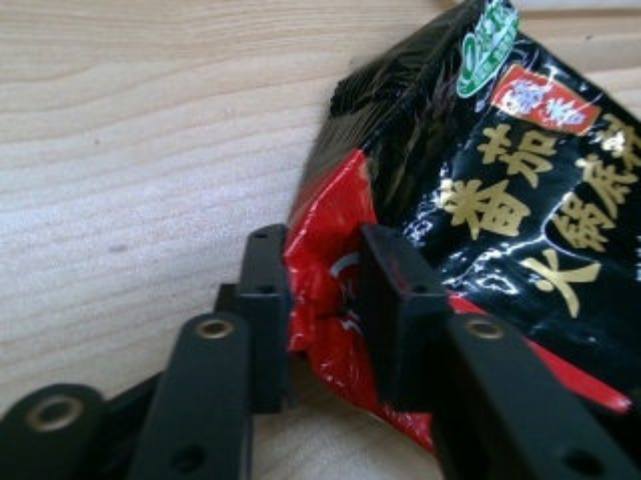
If you measured straight from the packet at (537, 189) to pixel (249, 103) with a ruler, what would you get? Say it as you would aloud.
eighty-five millimetres
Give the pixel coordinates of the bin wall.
not in view
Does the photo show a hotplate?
no
